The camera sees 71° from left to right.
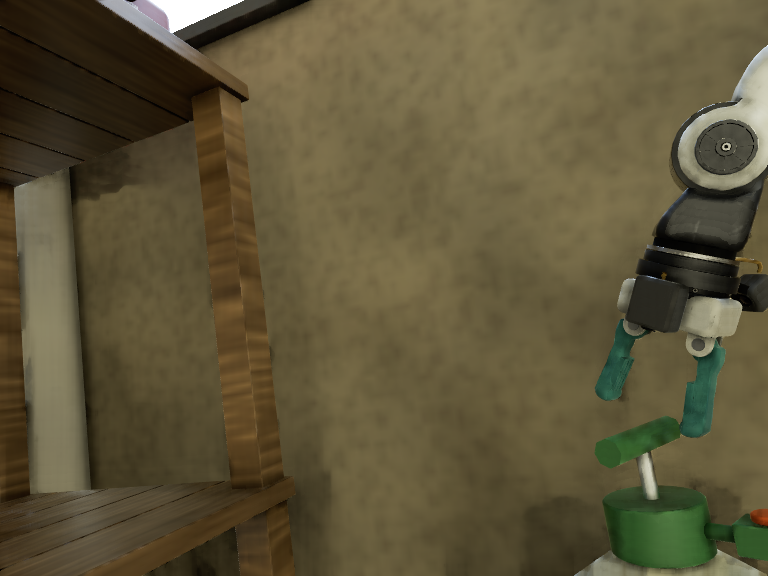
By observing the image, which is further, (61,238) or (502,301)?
(61,238)

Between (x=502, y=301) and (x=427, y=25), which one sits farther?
(x=427, y=25)

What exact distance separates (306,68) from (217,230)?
35.7 centimetres

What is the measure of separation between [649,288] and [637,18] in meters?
0.461

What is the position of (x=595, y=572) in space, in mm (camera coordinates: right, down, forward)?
(169, 228, 435)

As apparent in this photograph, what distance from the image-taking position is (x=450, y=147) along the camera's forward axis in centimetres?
75.9

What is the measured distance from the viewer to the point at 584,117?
2.278 ft

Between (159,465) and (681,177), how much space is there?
0.875m

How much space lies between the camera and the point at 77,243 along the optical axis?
102.4 cm

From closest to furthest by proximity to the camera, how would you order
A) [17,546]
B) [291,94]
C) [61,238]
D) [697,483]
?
[17,546]
[697,483]
[291,94]
[61,238]

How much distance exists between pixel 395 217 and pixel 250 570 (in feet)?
1.580

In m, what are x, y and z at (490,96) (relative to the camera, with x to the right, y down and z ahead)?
(0.146, -0.262, 0.743)

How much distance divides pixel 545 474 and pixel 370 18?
2.279 feet

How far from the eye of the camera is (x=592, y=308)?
0.674 meters

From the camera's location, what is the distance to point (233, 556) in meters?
0.845

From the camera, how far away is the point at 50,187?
1.003 m

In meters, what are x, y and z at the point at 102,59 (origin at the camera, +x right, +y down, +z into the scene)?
(-0.302, -0.245, 0.581)

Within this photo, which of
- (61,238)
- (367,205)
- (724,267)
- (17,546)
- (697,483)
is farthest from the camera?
(61,238)

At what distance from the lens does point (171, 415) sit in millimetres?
910

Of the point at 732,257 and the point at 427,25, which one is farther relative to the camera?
the point at 427,25

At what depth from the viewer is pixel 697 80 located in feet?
2.127

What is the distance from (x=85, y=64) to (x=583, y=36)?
598mm

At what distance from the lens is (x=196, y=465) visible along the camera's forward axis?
34.79 inches
